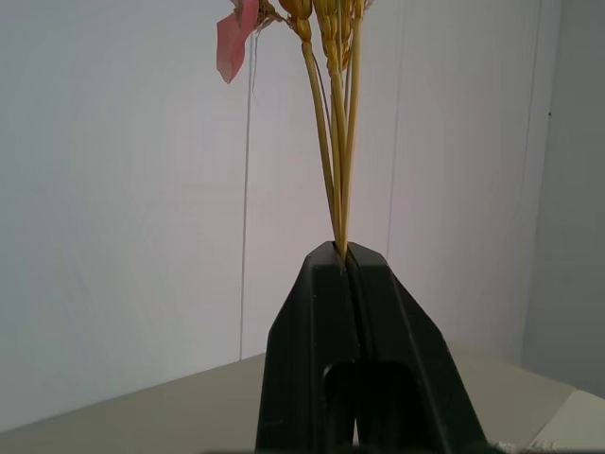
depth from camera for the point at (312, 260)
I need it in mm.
About 81 mm.
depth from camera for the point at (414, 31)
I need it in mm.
About 825 mm.
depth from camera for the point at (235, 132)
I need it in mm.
About 604 mm.
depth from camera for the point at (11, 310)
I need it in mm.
About 437 mm.
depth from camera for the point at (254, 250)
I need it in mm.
About 663 mm.
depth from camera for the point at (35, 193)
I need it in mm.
About 439 mm.
